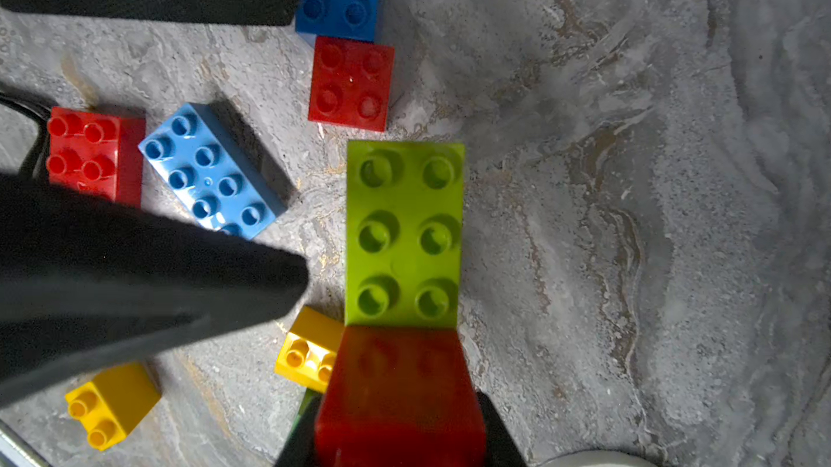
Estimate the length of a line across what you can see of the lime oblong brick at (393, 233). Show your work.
True size ≈ 3.1 cm
Edge pixels: (346, 232), (460, 236)
Size in the image = sqrt((460 - 346)^2 + (236 - 232)^2) = 114 px
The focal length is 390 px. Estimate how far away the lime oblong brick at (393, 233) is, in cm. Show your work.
Distance = focal length * true size / size in the image = 390 * 3.1 / 114 = 10.6 cm
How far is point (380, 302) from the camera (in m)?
0.11
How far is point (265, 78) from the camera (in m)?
0.18
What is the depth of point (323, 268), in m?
0.20
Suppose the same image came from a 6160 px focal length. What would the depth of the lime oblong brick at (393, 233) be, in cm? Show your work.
Distance = focal length * true size / size in the image = 6160 * 3.1 / 114 = 167.5 cm
